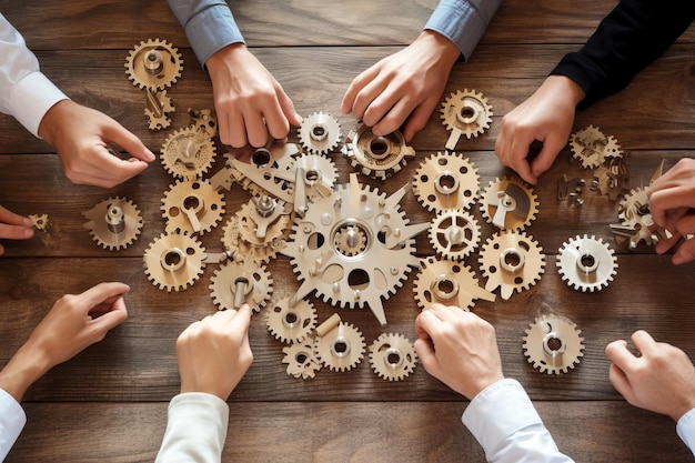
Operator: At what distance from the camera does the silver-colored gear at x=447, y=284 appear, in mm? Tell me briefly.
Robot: Seen from the camera, the silver-colored gear at x=447, y=284 lies at a depth of 1055 millimeters.
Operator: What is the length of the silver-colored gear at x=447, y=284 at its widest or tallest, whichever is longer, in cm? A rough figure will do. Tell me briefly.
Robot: The maximum extent of the silver-colored gear at x=447, y=284 is roughly 8 centimeters.
